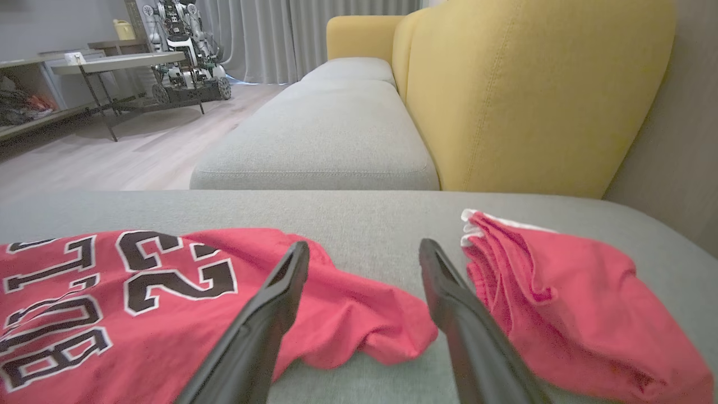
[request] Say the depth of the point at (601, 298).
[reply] 20.1 cm.
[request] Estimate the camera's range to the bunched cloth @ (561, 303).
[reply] 16.6 cm.
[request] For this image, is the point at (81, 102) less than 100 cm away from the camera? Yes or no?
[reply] No.
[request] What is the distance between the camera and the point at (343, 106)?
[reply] 87.6 cm.
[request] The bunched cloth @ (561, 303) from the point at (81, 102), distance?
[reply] 296.6 cm.
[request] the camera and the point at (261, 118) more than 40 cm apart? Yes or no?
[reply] Yes.
